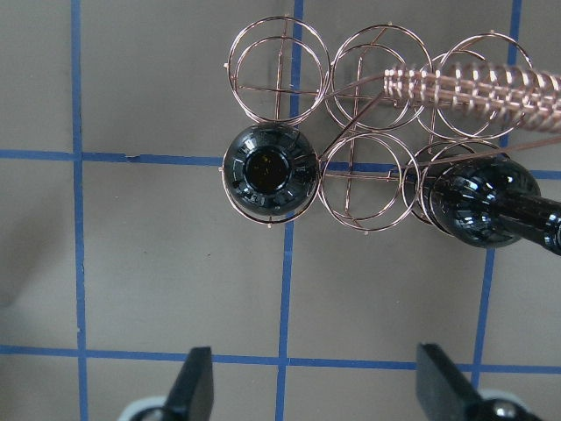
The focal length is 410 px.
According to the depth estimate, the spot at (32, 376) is 49.8 centimetres from the camera.
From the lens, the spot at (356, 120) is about 37.1 centimetres away.
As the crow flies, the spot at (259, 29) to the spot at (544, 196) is 37.6 centimetres.
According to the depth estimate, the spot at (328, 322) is 48.7 centimetres from the camera.
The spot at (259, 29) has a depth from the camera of 44.2 centimetres.
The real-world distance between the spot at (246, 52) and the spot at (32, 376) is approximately 46.6 centimetres.
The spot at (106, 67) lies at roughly 44.7 centimetres from the camera.
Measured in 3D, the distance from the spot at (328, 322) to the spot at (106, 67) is 38.7 centimetres.
